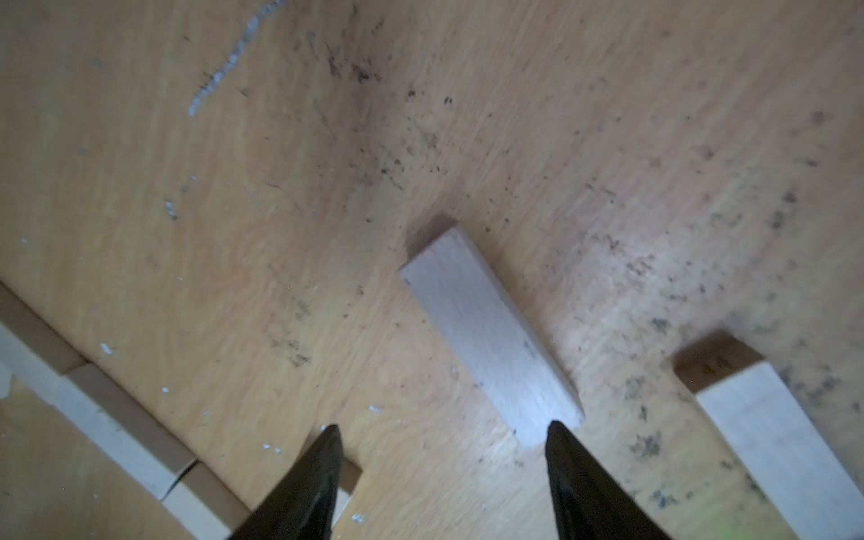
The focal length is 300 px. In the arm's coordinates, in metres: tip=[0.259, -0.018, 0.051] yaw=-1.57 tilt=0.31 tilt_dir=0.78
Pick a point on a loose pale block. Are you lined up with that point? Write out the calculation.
Loose pale block: pixel (486, 336)
Where the gripper would land: (459, 363)
Error right in the picture ~ 0.012 m
Error up in the picture ~ 0.020 m
Picture right, in the arm's axes = (cos(yaw), sin(yaw)) = (cos(-1.57), sin(-1.57)) = (0.001, -1.000)
Picture up, in the arm's axes = (-sin(yaw), cos(yaw)) = (1.000, 0.001)
Move = error right * picture right + error up * picture up = 0.012 * (0.001, -1.000) + 0.020 * (1.000, 0.001) = (0.020, -0.012) m
Target = tip + move = (0.259, -0.018) + (0.020, -0.012) = (0.279, -0.030) m
Length of the move = sqrt(0.020**2 + (-0.012)**2) = 0.023 m
Lined up (within 0.02 m)? 0.023 >= 0.02, so no
